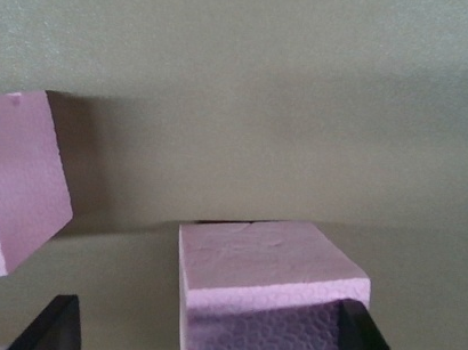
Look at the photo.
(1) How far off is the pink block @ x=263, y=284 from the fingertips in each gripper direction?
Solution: 19 mm right, 23 mm up, 20 mm back
